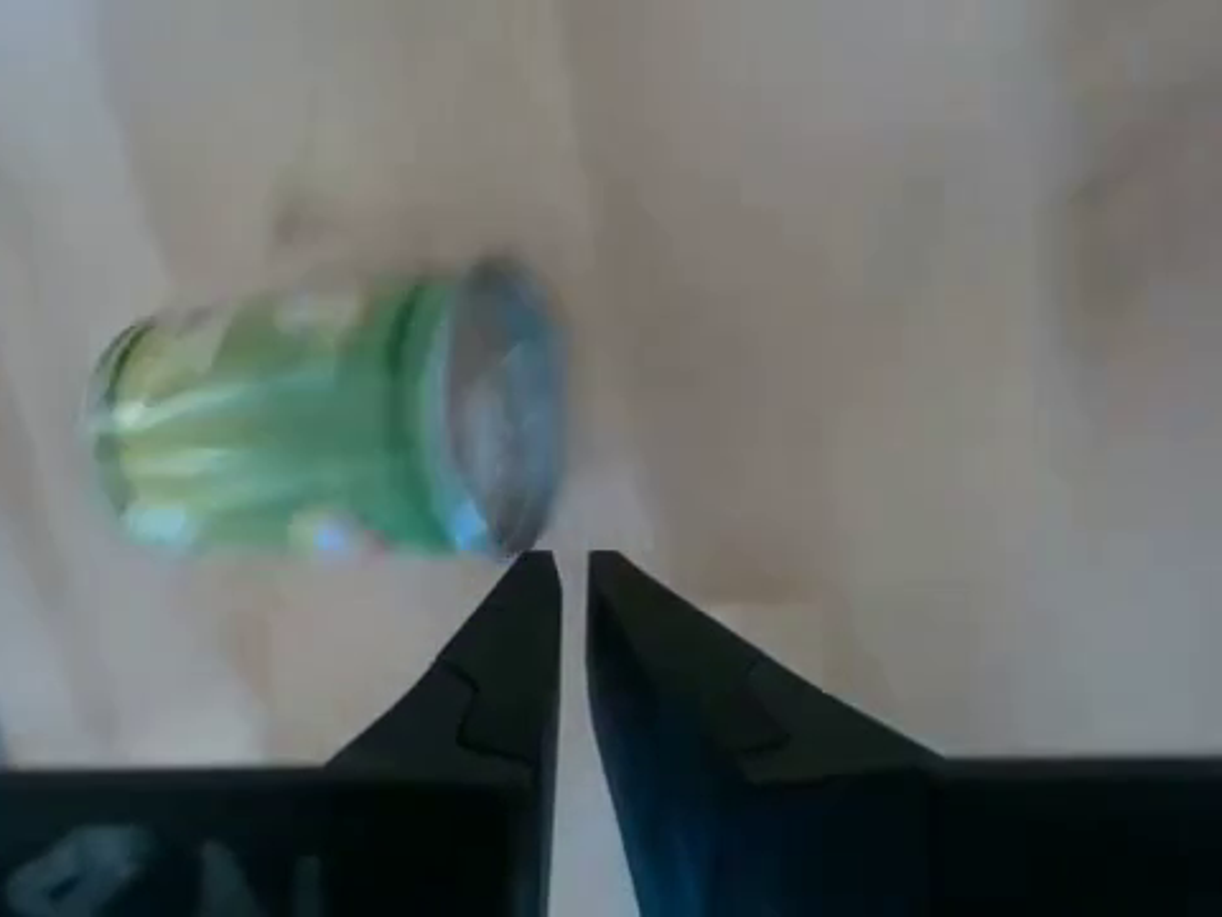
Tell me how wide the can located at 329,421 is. Around 5.8 centimetres
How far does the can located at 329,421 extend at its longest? Around 11.4 centimetres
